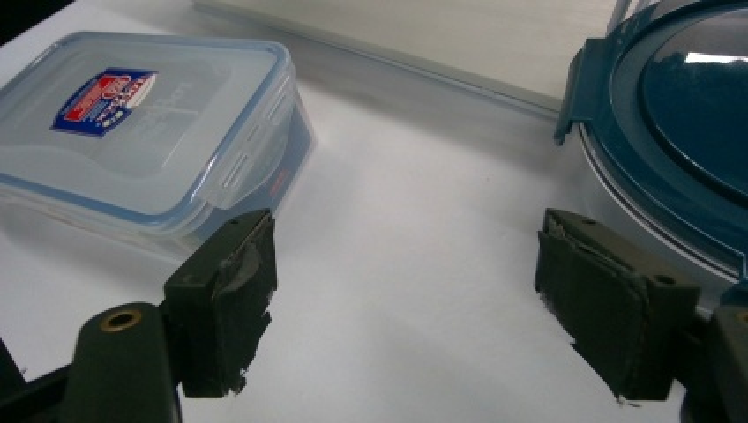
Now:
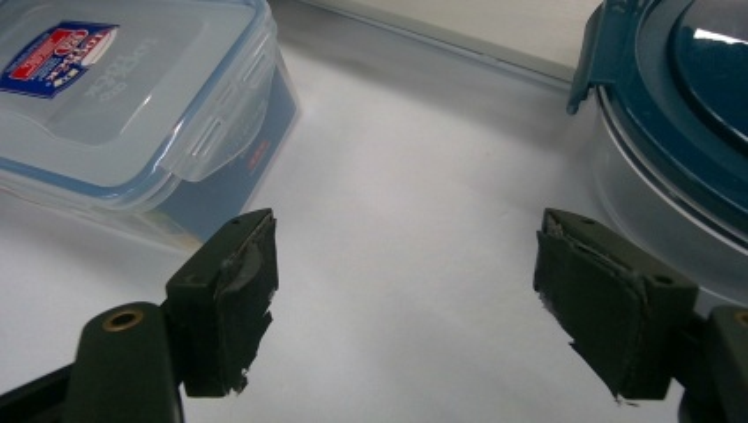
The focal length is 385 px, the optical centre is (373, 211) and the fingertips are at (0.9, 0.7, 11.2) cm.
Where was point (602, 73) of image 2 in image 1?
[581, 111]
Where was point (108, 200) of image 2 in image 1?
[151, 227]
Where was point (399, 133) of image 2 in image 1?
[406, 160]
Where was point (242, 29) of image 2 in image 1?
[266, 73]
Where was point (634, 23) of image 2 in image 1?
[609, 67]
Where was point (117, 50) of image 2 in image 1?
[156, 93]
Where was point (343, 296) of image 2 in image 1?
[351, 312]
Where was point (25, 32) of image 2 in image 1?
[75, 78]
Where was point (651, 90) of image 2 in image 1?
[623, 127]
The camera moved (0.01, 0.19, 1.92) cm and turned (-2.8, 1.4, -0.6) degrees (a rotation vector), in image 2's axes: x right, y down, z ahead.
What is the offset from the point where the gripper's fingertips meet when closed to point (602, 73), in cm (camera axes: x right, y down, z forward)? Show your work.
Match in image 1: (581, 111)
Lens distortion: small
Without the rotation = (581, 111) rotated by (2.8, -1.4, 0.6) degrees = (573, 94)
Shift in x = 573 - 602 = -29 px
Pixels from centre = 573 - 373 = 200 px
Depth = (focal length * move right - pixels from centre * move ahead) / shift = (385 * 0.01 - 200 * 1.92) / (-29) = (3.85 - 384) / (-29) = -380.15 / (-29) = 13.1 cm
Right of the camera ≈ 7.9 cm
Down from the camera ≈ -4.8 cm
From the fingertips = (right, down, depth) - fingertips = (7.9, -4.8, 13.1) - (0.9, 0.7, 11.2) = (7.0, -5.5, 1.9) cm
Between the fingers? no
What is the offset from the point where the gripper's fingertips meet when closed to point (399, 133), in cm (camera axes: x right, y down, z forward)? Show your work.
Match in image 1: (406, 160)
Lens distortion: small
Without the rotation = (406, 160) rotated by (2.8, -1.4, 0.6) degrees = (397, 141)
Shift in y = 141 - 133 = 8 px, too small to triangulate
Depth by eye ≈ 21.8 cm
Right of the camera = (x - centre x) * depth / focal length = (399 - 373) * 21.8 / 385 = 1.5 cm
Down from the camera = (y - centre y) * depth / focal length = (133 - 211) * 21.8 / 385 = -4.4 cm
From the fingertips = (right, down, depth) - fingertips = (1.5, -4.4, 21.8) - (0.9, 0.7, 11.2) = (0.6, -5.1, 10.6) cm
Between the fingers? no
